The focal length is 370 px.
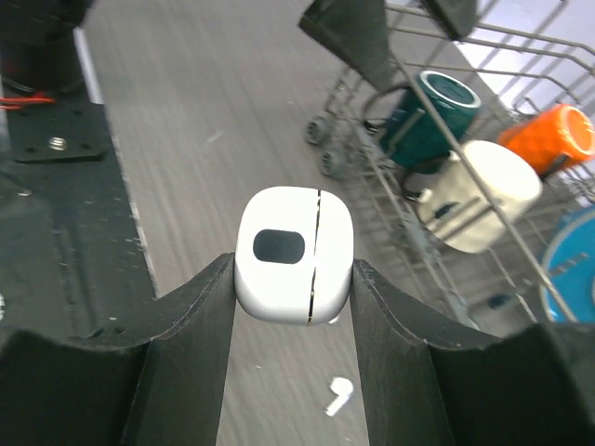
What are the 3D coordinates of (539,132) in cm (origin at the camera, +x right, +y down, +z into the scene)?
(31.6, -11.8, 47.2)

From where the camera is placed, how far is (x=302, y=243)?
0.131 metres

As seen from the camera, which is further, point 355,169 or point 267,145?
point 355,169

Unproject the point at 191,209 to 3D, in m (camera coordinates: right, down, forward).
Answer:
(-0.099, -0.012, 0.338)

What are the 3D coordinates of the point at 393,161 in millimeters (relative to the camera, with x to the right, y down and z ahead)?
(109, -70, 417)

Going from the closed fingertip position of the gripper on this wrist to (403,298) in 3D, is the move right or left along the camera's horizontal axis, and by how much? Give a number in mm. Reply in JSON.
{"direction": "right", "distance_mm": 31}

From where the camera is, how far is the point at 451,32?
0.167 m

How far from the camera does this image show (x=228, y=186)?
1.200 feet

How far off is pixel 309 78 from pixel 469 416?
509 millimetres

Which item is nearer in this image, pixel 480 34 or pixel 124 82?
pixel 124 82

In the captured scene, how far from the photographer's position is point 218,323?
0.107 meters

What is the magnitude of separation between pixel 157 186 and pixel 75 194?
6.6cm

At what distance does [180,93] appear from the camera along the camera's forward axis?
0.402 metres

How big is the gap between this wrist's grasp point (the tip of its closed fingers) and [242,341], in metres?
0.173

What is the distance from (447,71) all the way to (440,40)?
10.0 cm

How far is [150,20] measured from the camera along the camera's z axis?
441mm

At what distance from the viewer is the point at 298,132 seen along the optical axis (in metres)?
0.444

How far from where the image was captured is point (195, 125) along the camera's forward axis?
0.388 m

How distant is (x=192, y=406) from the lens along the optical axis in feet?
0.272

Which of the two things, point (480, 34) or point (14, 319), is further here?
point (480, 34)

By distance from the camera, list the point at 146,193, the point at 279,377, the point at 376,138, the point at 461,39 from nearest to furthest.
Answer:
the point at 461,39 → the point at 279,377 → the point at 146,193 → the point at 376,138

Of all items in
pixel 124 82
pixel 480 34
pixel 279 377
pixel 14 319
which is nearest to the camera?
pixel 14 319

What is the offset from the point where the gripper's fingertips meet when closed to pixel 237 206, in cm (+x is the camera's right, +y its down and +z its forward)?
(-5.7, -3.4, 20.9)

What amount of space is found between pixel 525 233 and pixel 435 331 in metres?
0.516

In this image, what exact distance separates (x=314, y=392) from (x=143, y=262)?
17.6 cm

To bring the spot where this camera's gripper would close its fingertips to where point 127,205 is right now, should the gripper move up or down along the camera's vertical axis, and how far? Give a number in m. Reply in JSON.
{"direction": "up", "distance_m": 0.033}
